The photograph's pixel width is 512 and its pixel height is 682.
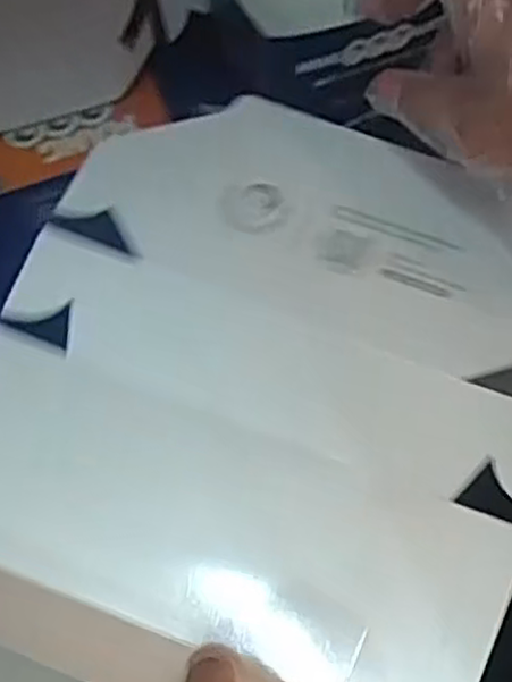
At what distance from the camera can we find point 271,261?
16.75 inches

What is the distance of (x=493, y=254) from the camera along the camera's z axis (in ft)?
1.375

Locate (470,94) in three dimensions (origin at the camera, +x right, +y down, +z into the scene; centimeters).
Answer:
(9.8, -10.8, 38.7)

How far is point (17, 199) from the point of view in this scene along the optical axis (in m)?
0.664

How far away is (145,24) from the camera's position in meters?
0.704

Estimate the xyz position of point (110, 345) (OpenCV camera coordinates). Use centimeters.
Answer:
(-7.2, 0.5, 41.6)

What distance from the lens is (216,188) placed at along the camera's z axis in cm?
44.2

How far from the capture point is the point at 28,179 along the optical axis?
0.668m

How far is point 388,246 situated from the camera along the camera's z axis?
426 millimetres

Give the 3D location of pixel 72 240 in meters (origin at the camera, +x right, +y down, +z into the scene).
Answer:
(-0.092, -0.047, 0.429)

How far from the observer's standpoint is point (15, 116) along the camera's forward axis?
82.0 centimetres

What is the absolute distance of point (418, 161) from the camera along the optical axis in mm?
448

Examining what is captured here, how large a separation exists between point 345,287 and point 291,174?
0.072 meters
